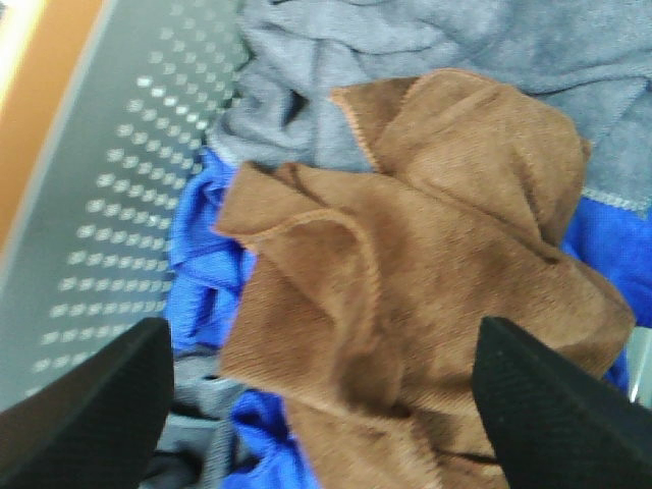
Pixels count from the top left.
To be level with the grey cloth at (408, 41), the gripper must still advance 18 cm.
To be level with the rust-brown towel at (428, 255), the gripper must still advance 8 cm.
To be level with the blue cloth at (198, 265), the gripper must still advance 13 cm.
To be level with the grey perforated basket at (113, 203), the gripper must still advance 9 cm.
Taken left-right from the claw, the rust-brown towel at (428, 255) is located 4 cm right.
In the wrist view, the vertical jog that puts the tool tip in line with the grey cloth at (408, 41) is 7 cm up.
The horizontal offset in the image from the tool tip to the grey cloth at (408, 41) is 5 cm right.
